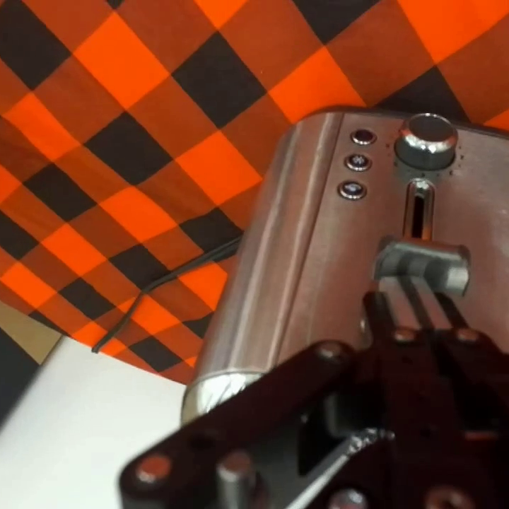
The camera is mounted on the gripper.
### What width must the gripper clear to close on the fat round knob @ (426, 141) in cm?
2.6

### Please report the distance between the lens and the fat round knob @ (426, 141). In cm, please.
22.5

